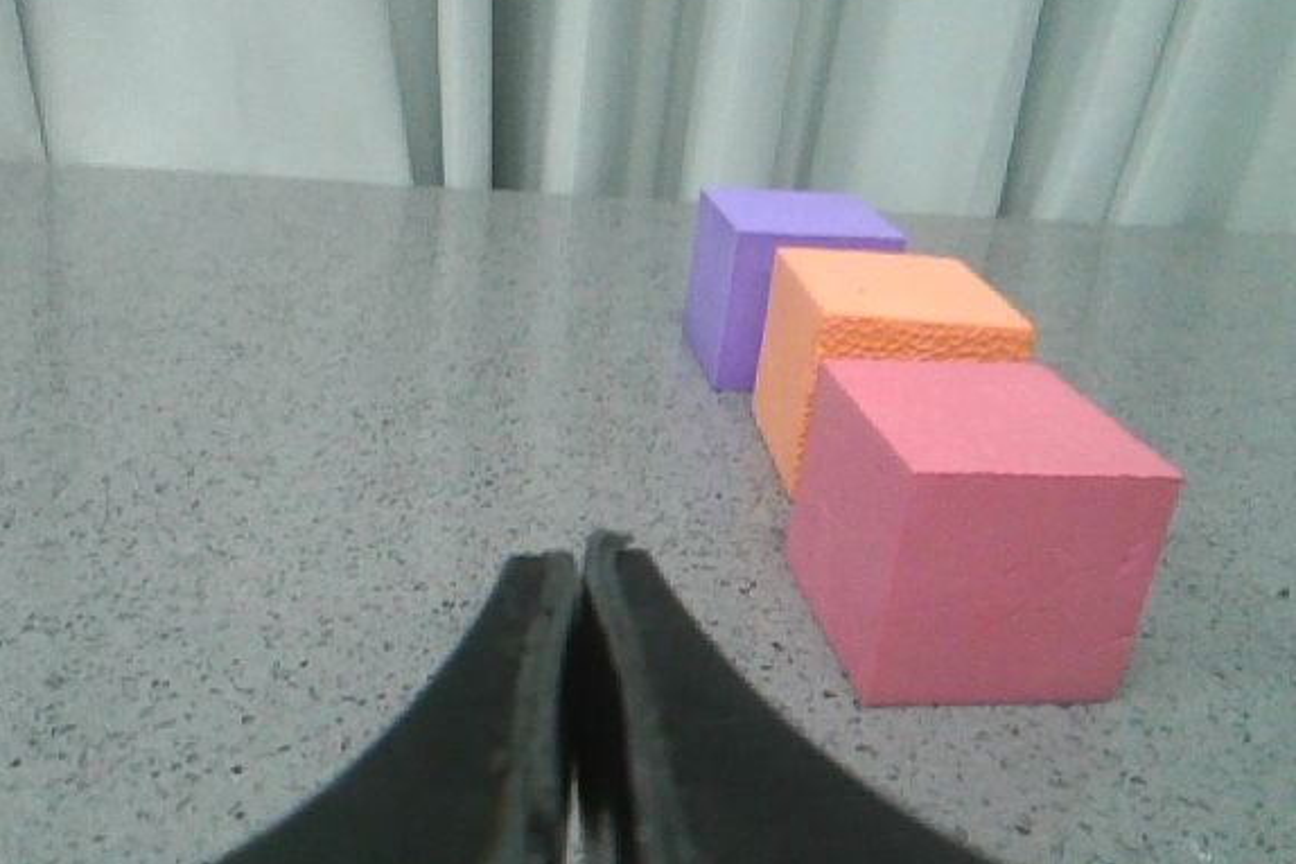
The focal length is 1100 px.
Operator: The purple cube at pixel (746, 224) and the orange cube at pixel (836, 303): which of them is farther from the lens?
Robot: I'd go with the purple cube.
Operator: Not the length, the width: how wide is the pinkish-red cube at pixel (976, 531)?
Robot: 88mm
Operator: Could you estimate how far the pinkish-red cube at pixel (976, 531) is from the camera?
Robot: The pinkish-red cube at pixel (976, 531) sits about 233mm away.
